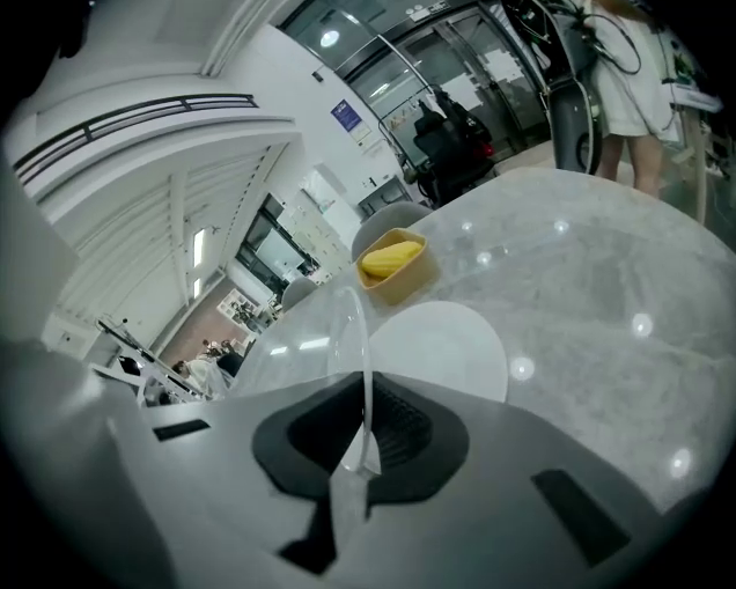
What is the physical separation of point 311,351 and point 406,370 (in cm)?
22.5

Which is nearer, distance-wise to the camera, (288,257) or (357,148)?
(357,148)

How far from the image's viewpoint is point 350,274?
0.474 meters

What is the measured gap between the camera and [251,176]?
282.6 centimetres

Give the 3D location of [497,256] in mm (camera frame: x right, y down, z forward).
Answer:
(155, -45, 180)

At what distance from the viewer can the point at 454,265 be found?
0.223 meters

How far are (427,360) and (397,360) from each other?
3.3cm

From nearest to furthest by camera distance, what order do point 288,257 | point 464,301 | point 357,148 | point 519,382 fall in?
point 519,382 → point 464,301 → point 357,148 → point 288,257

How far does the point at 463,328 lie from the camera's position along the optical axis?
0.502 ft

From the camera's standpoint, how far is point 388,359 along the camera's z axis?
0.186 metres

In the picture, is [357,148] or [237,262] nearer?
[357,148]

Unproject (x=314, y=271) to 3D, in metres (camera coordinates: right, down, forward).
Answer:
(-1.398, -0.598, 4.402)

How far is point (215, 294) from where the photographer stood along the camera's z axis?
4277 millimetres

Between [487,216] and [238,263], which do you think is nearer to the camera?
[487,216]

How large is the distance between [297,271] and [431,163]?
156.16 inches

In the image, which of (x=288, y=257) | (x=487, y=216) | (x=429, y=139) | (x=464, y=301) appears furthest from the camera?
(x=288, y=257)

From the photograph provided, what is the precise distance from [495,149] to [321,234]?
11.193 feet

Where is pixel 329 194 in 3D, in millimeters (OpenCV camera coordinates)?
(-655, -1673, 2659)

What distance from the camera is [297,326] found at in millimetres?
478

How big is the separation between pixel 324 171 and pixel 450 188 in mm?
2147

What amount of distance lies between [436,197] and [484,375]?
277.9 centimetres

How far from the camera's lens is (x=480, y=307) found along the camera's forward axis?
0.157m

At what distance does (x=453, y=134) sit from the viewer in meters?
1.413
